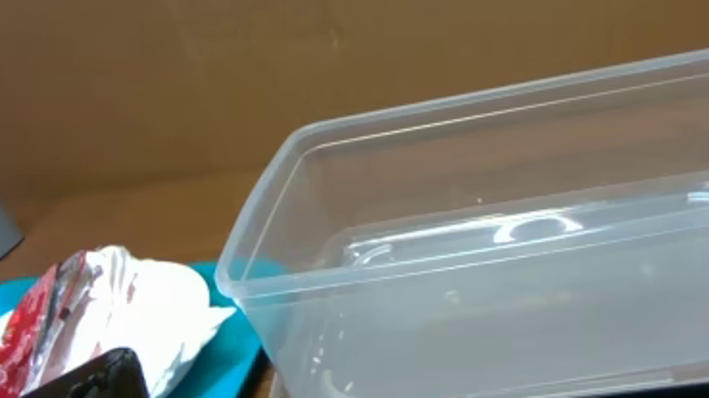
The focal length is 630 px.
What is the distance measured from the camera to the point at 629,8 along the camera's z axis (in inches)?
21.16

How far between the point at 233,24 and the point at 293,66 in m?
0.069

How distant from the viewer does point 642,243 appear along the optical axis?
246 mm

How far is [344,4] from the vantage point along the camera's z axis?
1.922ft

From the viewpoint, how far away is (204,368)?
16.24 inches

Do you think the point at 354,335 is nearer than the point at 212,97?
Yes

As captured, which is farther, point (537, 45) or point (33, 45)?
point (33, 45)

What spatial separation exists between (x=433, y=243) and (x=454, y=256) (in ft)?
0.611

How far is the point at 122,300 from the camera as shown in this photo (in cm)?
47.3

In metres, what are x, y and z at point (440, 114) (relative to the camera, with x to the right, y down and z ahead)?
(0.060, -0.058, 0.422)

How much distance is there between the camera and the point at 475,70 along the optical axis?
597 mm

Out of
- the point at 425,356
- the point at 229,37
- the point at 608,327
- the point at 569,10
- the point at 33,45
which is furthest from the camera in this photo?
the point at 33,45

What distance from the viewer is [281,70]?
2.077 ft

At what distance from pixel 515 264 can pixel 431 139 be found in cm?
18.4

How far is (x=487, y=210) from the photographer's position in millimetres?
456

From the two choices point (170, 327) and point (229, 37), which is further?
point (229, 37)

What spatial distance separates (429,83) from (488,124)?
0.669 ft

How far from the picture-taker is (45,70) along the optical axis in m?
0.682

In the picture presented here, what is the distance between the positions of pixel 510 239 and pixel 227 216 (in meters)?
0.285

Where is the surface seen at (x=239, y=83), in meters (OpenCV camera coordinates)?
(-0.115, -0.118, 0.649)

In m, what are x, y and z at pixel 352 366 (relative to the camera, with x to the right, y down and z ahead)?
(0.000, 0.080, 0.310)

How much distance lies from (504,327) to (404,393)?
0.066 meters

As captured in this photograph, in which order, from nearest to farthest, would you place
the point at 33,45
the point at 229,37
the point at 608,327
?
the point at 608,327 → the point at 229,37 → the point at 33,45
